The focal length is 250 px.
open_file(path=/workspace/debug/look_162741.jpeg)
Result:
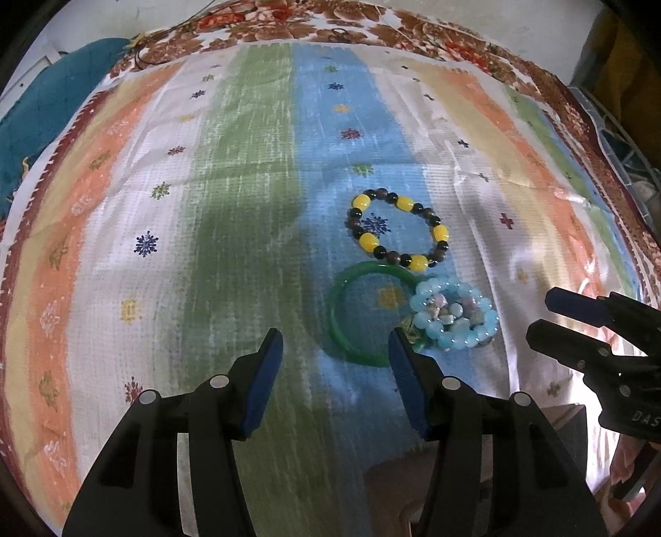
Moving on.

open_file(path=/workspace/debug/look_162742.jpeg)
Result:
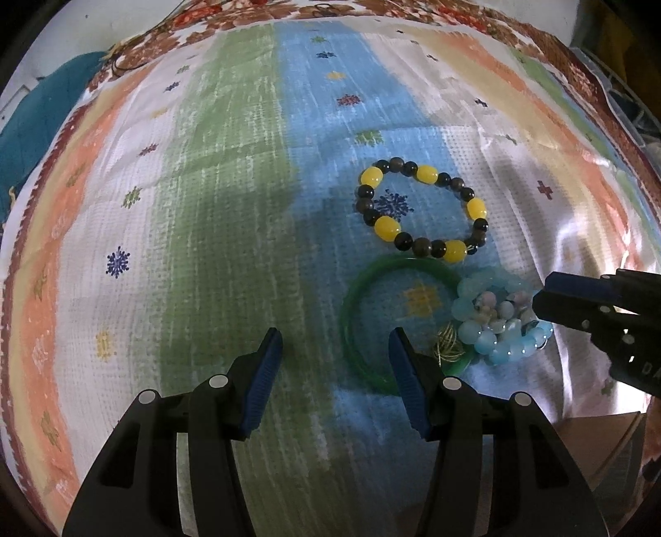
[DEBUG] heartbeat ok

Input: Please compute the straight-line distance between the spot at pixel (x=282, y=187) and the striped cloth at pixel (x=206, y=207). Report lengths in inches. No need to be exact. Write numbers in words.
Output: Two inches.
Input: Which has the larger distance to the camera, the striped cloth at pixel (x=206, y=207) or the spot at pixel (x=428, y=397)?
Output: The striped cloth at pixel (x=206, y=207).
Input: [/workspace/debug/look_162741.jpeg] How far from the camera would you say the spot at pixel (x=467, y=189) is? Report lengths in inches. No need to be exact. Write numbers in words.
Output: Nine inches.
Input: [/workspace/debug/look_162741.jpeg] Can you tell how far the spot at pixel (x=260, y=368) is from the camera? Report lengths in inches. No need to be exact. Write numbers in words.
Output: Three inches.
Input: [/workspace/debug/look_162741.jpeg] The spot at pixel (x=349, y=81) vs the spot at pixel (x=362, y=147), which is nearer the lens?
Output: The spot at pixel (x=362, y=147).
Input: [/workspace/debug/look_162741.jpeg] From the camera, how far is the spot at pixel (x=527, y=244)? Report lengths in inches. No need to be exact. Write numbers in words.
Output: Eight inches.
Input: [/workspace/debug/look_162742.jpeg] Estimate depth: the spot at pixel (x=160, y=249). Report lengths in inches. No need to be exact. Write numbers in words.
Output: Five inches.
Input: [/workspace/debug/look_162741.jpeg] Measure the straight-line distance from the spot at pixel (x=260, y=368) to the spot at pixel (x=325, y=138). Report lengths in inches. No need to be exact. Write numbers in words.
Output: Nine inches.
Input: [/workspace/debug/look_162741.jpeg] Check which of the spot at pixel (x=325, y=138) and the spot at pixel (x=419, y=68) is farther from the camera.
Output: The spot at pixel (x=419, y=68).
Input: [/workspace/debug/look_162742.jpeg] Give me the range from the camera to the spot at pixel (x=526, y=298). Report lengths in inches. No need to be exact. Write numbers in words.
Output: Five inches.
